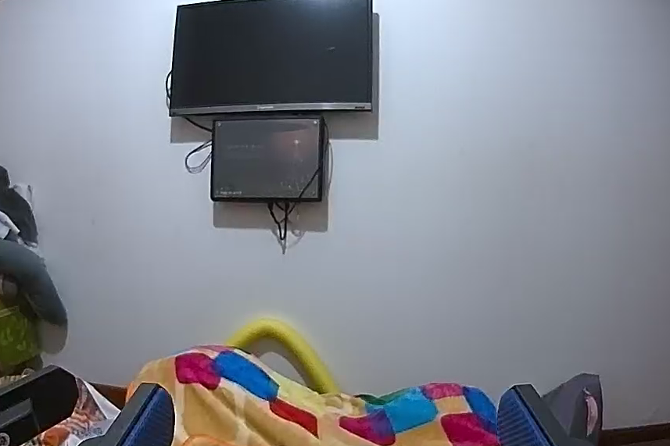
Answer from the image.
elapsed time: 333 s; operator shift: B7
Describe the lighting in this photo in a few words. Dim indoor light, darker toward the edges
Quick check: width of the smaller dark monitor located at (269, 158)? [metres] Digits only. 0.39
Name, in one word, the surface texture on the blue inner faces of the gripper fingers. Ridged
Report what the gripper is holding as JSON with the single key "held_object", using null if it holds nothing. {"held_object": null}
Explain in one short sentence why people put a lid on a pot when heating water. A lid traps heat so the water boils faster.
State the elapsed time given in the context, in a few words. 333 seconds
